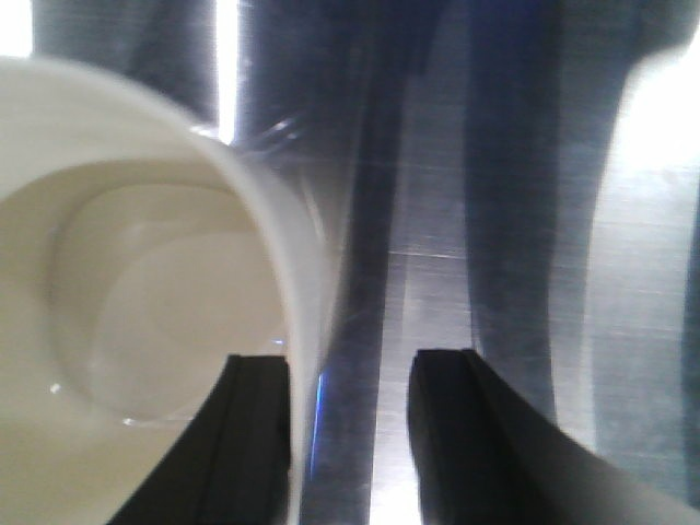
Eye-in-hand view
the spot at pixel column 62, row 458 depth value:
179 millimetres.
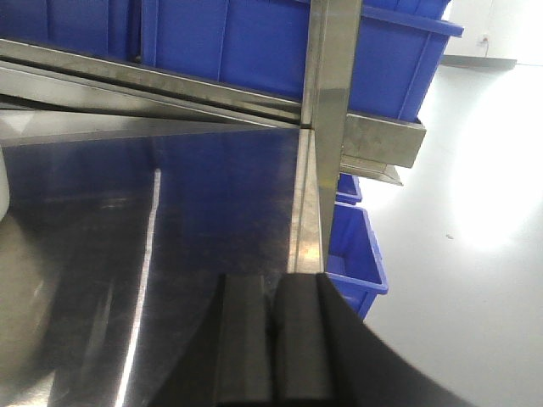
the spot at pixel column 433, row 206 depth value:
2206 millimetres.
